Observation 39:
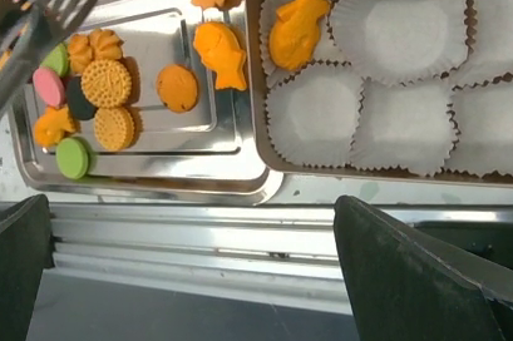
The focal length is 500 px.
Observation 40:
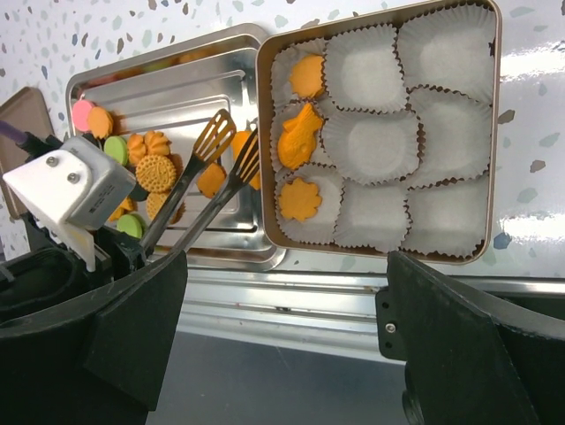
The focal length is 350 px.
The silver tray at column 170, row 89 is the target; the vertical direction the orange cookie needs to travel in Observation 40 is up.
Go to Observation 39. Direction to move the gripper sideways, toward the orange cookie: left.
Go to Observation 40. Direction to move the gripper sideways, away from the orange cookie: right.
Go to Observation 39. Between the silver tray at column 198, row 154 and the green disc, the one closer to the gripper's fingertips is the silver tray.
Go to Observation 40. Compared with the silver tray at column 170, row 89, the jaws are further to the right in the image.
